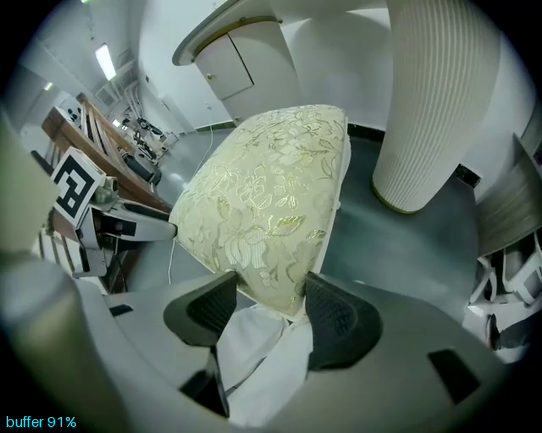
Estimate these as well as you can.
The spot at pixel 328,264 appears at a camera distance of 0.45 m.
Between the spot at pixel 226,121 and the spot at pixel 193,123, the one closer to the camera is the spot at pixel 226,121.
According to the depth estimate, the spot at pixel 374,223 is 0.45 m from the camera.
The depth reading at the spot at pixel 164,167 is 2.11 m.
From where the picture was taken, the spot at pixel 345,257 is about 0.44 m away.
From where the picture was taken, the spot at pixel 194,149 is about 1.82 m away.
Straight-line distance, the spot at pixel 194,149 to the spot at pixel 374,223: 2.46 m.
